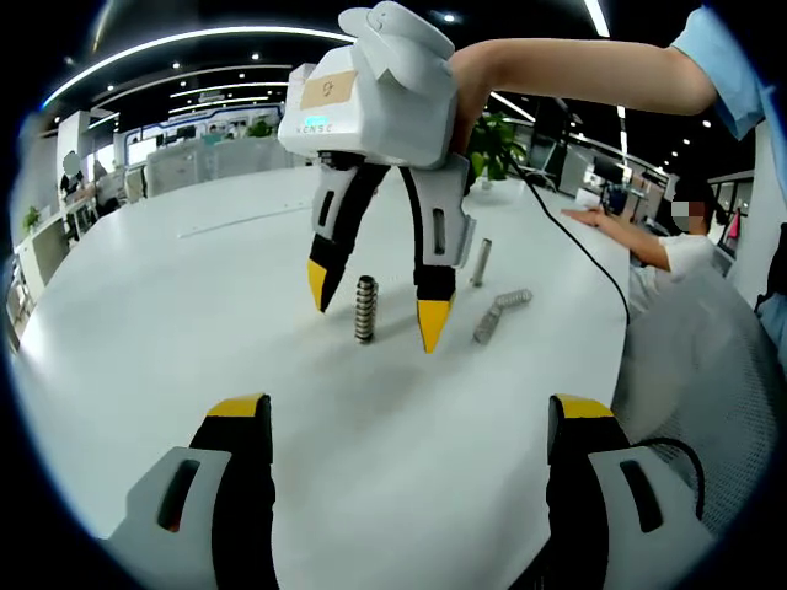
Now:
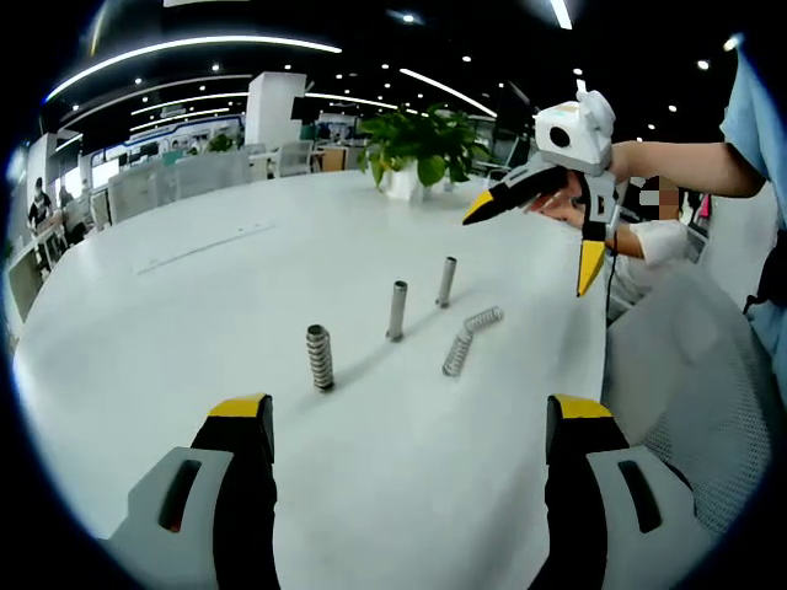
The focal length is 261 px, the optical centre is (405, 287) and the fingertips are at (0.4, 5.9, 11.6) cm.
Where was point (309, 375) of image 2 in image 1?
[352, 325]
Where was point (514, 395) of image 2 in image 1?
[533, 373]
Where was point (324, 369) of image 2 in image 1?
[368, 319]
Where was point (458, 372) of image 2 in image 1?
[486, 342]
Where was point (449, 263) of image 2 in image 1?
[485, 244]
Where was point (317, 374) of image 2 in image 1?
[361, 323]
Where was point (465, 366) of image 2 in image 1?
[492, 338]
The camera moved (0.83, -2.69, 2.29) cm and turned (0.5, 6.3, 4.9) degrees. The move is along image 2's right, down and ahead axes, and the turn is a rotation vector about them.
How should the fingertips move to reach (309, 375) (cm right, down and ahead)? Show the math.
Match in image 1: (352, 325)
Lens distortion: too large to triangulate
Estimated depth: about 18.7 cm
Right of the camera: about -7.5 cm
Down from the camera: about 6.9 cm
Offset = (right, down, depth) - fingertips = (-7.5, 6.9, 18.7) - (0.4, 5.9, 11.6) = (-7.9, 1.0, 7.1) cm
Between the fingers? no
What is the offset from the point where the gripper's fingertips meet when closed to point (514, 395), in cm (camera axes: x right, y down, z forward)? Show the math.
Match in image 1: (533, 373)
Lens distortion: too large to triangulate
Estimated depth: about 19.1 cm
Right of the camera: about 9.1 cm
Down from the camera: about 9.0 cm
Offset = (right, down, depth) - fingertips = (9.1, 9.0, 19.1) - (0.4, 5.9, 11.6) = (8.7, 3.1, 7.5) cm
Between the fingers? no
